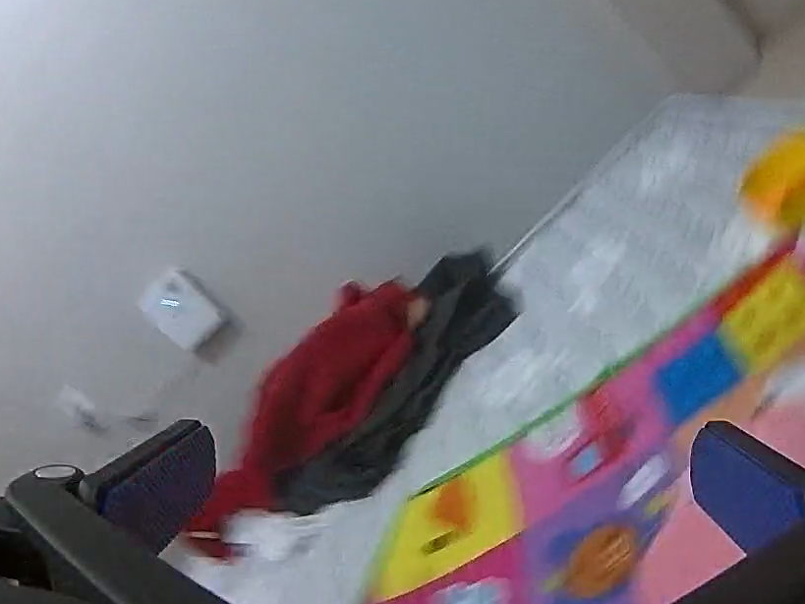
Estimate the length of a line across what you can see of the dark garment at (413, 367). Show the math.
True size ≈ 53.9 cm
Endpoints: (298, 513), (489, 272)
Size in pixels = √((489 − 298)² + (513 − 272)²) = 308 px
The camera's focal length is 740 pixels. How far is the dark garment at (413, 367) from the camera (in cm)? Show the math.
Depth = focal length × true size ÷ size in pixels = 740 × 53.9 ÷ 308 = 129.5 cm
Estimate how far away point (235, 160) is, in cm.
150.3
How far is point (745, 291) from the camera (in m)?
0.73
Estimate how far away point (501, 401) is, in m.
1.02
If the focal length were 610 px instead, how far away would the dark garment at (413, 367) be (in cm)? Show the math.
Depth = focal length × true size ÷ size in pixels = 610 × 53.9 ÷ 308 = 106.8 cm
